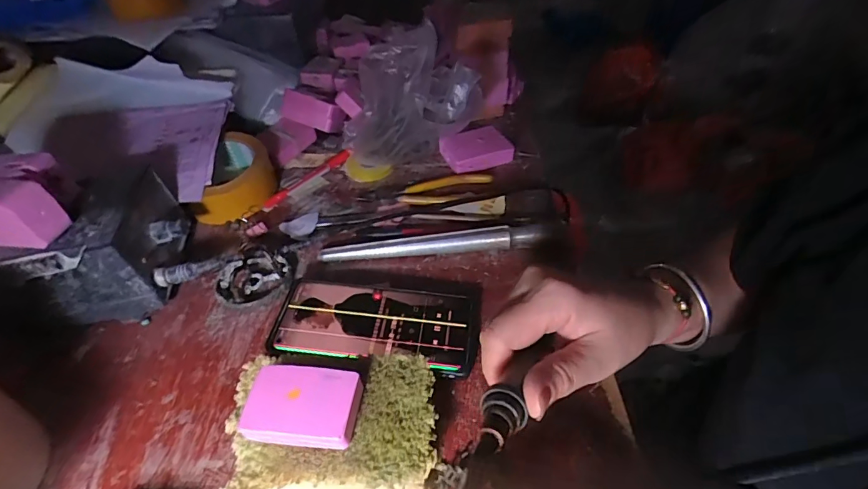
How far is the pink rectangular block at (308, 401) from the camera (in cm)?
27.7
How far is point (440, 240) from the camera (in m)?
0.425
